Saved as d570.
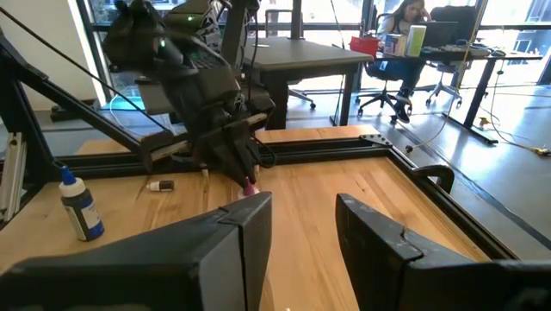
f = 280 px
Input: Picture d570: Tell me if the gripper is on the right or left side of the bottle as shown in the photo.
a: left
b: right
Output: b
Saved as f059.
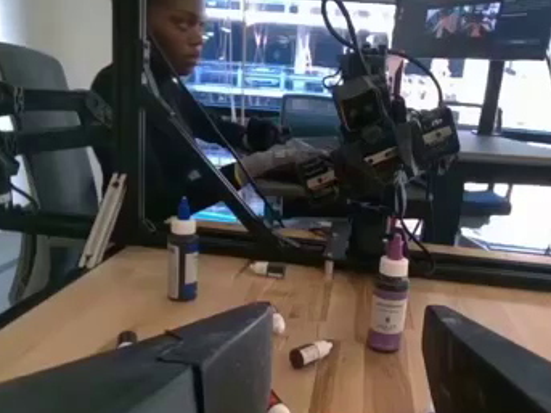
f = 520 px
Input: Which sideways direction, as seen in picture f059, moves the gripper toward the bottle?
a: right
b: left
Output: a
